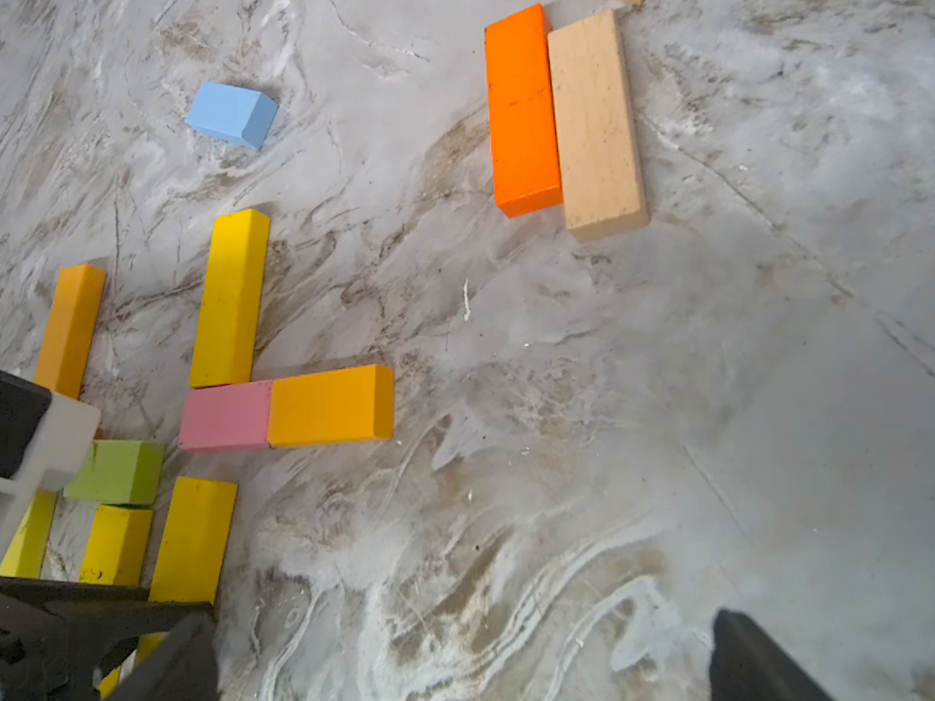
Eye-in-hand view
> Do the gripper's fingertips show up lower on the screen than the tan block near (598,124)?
Yes
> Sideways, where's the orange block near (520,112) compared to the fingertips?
Right by 0.021 m
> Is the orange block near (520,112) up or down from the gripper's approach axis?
Up
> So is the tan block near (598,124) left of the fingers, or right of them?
Right
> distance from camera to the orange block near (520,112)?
0.263 m
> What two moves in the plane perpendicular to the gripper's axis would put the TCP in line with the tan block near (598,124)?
Right by 0.051 m, up by 0.038 m
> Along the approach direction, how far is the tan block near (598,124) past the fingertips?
0.184 m
